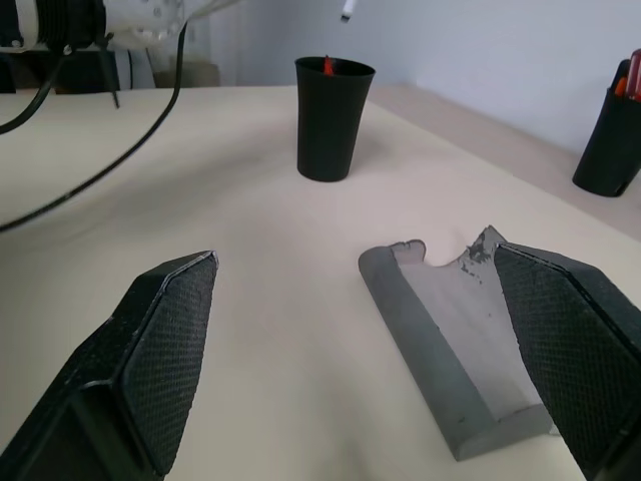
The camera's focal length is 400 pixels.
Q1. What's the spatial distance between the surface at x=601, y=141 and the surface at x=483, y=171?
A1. 13.8 centimeters

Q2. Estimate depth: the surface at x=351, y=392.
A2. 22.2 centimeters

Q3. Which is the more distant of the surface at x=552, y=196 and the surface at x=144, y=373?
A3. the surface at x=552, y=196

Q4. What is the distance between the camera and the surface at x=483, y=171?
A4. 50.5 centimeters

